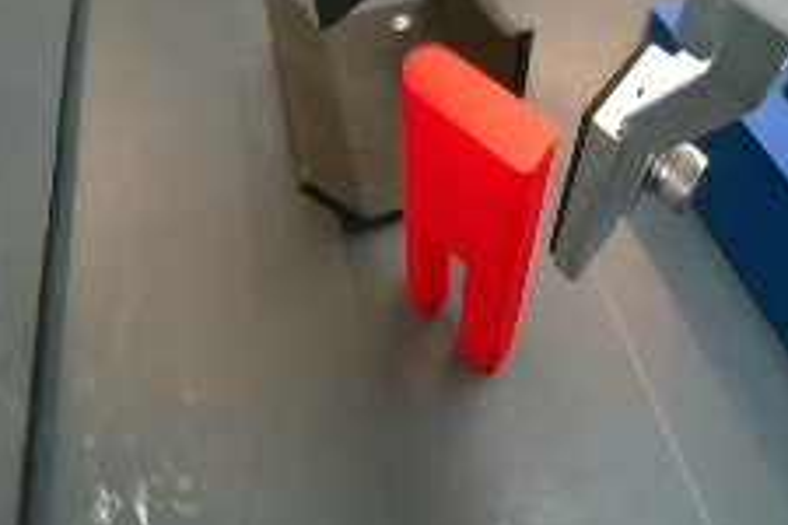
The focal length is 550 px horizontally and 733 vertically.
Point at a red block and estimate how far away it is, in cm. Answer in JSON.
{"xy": [478, 159], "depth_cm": 16.6}
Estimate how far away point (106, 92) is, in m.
0.313
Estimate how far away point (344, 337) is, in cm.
24.2
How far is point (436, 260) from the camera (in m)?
0.225
